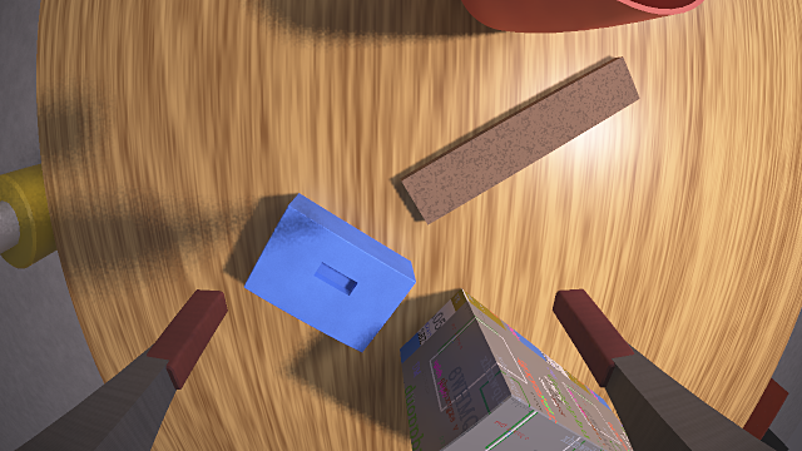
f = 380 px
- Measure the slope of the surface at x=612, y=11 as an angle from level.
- 89 deg
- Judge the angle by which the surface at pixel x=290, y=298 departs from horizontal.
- 0 deg
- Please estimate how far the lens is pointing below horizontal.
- 72 deg
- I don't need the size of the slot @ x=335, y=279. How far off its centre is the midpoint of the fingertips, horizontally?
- 53 mm
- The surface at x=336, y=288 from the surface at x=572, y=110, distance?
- 194 mm
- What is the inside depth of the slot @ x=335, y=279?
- 7 mm
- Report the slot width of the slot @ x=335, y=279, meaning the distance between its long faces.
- 11 mm
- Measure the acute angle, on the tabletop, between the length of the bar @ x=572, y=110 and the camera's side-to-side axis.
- 31 deg
